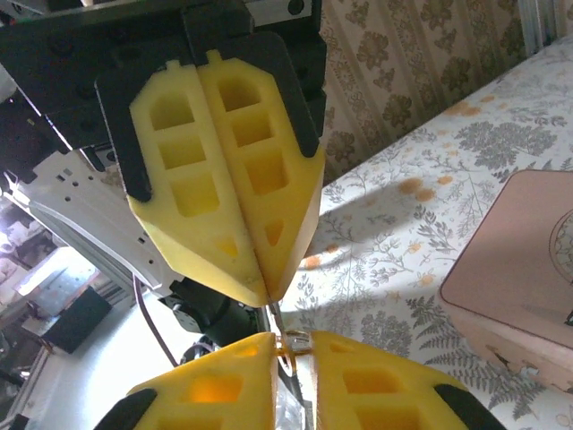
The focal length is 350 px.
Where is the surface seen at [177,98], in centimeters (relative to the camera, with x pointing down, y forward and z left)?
(-3.0, 9.1, 2.9)

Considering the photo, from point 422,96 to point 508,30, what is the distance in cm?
21.2

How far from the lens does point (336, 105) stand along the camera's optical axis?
71.6 cm

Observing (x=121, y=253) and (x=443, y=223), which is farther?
(x=443, y=223)

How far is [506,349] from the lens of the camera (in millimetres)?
282

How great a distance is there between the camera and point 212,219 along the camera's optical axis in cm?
8.4

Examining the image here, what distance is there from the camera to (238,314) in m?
0.482

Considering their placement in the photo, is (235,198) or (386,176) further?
(386,176)

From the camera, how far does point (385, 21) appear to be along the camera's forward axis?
0.658 m

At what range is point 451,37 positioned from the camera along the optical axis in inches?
27.40

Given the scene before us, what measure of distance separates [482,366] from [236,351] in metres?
0.333

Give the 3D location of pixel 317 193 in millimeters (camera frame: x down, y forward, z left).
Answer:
(-6, 94, -8)

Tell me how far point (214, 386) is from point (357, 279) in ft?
1.412

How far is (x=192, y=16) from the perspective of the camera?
0.318ft

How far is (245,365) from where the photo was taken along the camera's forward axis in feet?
0.234

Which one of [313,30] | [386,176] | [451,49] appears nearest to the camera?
[313,30]

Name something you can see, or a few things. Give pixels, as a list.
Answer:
- key [275,315]
